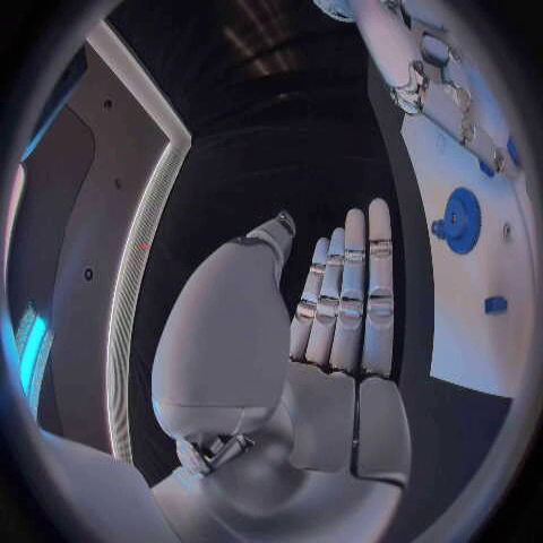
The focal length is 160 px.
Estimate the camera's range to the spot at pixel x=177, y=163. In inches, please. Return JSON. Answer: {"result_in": 48.4}
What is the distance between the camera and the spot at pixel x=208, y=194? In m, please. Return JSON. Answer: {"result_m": 0.929}
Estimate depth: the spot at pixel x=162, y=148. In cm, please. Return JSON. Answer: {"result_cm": 112.3}
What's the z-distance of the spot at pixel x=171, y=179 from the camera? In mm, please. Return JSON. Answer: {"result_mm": 1208}
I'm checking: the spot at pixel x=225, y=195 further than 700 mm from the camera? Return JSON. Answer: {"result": true}
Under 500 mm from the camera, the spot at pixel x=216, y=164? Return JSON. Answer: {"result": false}
